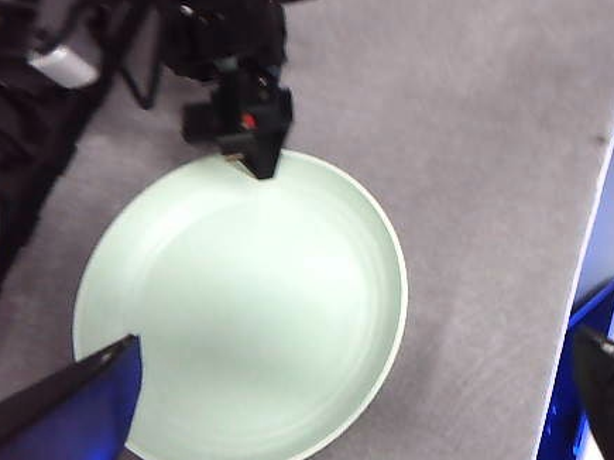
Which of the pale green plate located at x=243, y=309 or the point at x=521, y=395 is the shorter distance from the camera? The point at x=521, y=395.
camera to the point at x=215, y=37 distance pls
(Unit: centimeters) Roughly 34.6 cm.
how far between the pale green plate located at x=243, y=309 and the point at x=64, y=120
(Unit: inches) Roughly 7.6 in.
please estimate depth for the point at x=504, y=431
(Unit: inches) Roughly 13.6 in.
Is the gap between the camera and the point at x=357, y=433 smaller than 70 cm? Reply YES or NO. YES.
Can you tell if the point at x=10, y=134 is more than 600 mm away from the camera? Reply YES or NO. NO.
